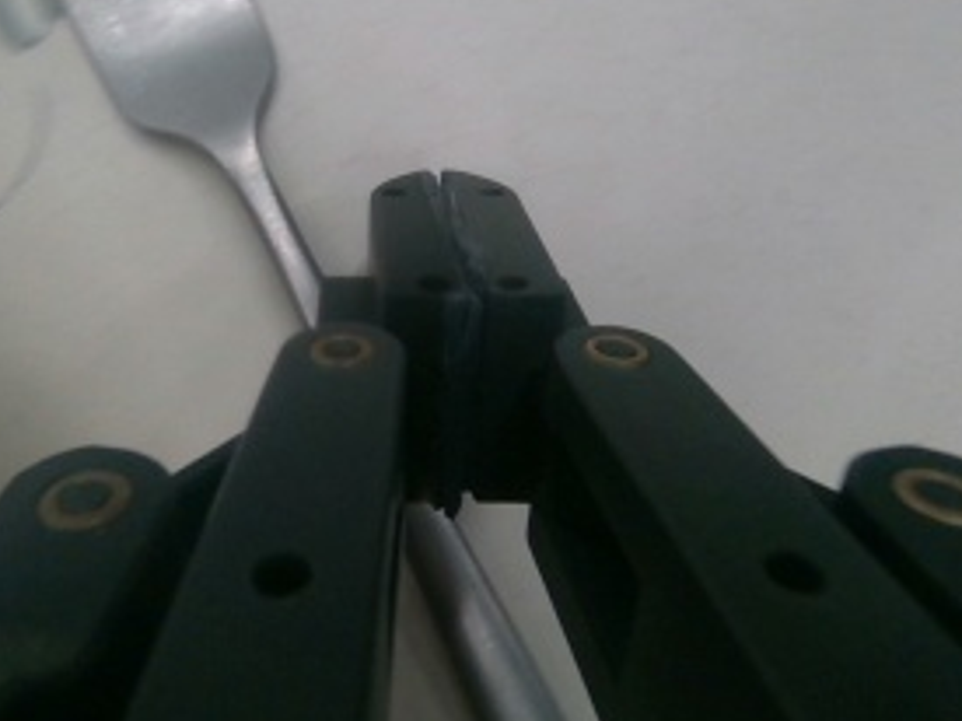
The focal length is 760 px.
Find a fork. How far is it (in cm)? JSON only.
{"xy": [201, 64], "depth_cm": 11.0}
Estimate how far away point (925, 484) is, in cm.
6.4
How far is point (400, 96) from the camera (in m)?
0.114
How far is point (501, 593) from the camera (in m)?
0.104
